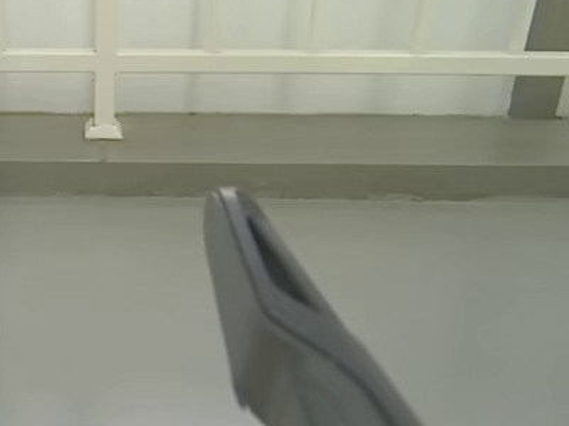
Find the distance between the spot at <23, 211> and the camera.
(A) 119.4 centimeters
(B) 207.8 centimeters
A
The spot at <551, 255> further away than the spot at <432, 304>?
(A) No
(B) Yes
B
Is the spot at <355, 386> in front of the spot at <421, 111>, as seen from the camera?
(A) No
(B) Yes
B
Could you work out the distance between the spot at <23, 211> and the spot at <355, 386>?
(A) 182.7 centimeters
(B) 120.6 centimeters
B
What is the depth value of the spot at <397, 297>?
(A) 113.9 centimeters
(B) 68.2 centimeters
A
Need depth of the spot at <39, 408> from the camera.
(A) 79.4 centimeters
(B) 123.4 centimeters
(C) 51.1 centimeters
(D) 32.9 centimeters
A
